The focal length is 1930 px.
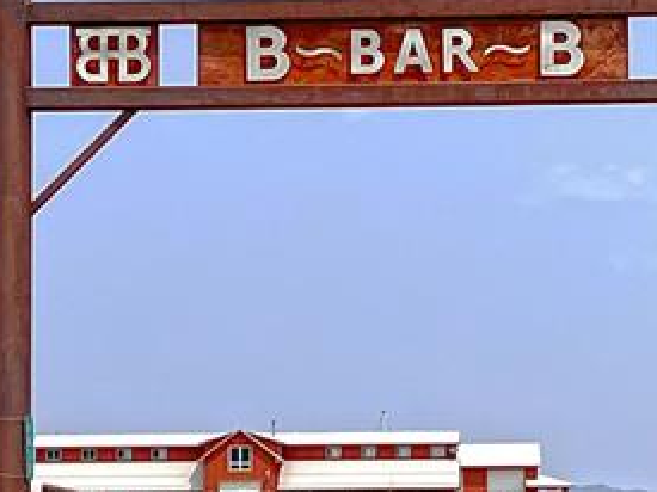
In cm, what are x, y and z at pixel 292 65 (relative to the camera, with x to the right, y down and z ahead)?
(-29, -147, 1595)

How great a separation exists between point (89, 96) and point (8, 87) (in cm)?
65

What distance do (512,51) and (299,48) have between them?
1.74 meters

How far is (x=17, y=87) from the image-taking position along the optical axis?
1599 cm

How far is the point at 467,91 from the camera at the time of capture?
619 inches

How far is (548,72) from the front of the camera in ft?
51.1

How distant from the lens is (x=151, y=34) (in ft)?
52.9

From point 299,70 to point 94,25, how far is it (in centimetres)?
172

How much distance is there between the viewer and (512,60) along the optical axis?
1564 centimetres

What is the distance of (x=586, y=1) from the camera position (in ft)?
50.9

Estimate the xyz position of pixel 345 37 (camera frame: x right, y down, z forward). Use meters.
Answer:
(0.14, -1.70, 15.92)

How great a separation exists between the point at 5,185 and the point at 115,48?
4.70 feet

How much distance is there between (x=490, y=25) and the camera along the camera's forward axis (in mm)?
15756

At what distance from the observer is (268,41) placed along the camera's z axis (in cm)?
1596

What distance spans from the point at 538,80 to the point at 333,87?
5.47 ft

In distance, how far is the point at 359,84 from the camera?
1583cm

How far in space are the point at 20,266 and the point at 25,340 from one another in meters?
0.61

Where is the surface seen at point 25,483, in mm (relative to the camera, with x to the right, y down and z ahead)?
(-2474, 1945, 15955)
